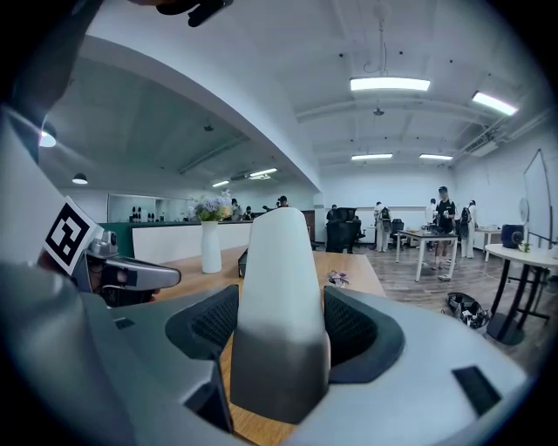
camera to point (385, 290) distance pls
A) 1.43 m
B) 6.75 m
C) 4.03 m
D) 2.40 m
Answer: A
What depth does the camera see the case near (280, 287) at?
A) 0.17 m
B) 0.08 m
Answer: B
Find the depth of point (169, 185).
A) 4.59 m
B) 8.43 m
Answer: A
